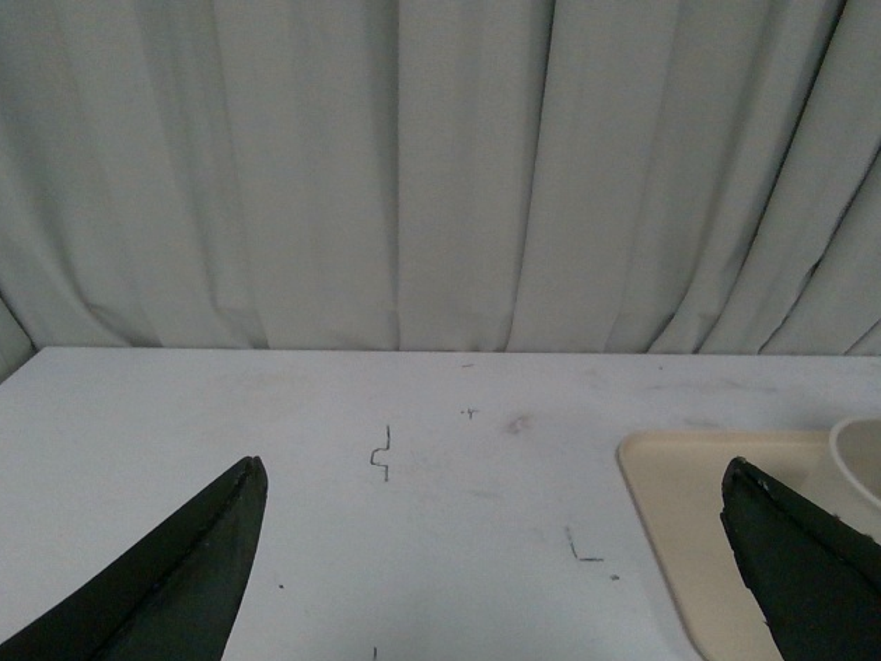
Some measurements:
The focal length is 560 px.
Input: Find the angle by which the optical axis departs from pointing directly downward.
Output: ~60 degrees
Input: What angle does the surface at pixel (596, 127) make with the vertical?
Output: ~4 degrees
